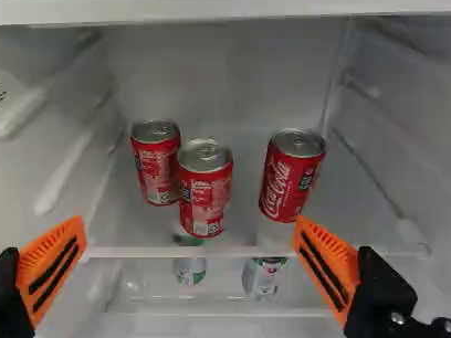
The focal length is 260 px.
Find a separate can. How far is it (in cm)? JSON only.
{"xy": [290, 178], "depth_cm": 27.2}
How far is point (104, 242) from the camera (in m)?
0.364
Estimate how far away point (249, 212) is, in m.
0.373
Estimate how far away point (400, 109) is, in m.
0.313
